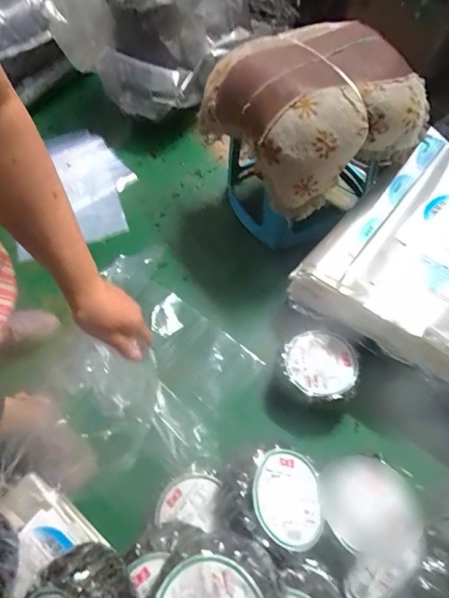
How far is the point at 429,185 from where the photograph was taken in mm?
978

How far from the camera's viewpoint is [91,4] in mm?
1203

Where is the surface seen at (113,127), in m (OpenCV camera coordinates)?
(-0.380, -0.588, 1.344)

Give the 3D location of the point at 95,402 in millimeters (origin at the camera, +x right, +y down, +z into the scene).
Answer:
(-282, 226, 859)

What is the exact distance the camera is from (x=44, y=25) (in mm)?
1222

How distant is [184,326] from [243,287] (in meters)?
0.211

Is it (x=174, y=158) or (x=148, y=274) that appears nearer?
(x=148, y=274)

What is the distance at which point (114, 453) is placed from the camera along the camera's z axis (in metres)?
0.815

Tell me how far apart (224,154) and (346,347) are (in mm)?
798

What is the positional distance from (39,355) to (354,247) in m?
0.765

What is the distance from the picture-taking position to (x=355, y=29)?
3.048 ft

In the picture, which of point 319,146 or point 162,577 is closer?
point 162,577

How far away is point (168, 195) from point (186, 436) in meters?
0.768

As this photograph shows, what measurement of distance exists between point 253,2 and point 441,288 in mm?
1350

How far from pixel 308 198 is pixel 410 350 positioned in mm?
397

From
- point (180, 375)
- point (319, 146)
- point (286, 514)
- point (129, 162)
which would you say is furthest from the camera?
point (129, 162)

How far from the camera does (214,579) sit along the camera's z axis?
1.672ft

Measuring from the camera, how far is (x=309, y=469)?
0.706 m

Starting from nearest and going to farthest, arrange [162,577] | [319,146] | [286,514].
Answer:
[162,577], [286,514], [319,146]

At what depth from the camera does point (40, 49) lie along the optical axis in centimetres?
125.6

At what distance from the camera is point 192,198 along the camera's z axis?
1.264m

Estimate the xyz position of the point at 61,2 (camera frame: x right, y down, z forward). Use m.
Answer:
(-0.497, -0.901, 1.196)

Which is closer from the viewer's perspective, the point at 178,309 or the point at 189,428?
the point at 189,428
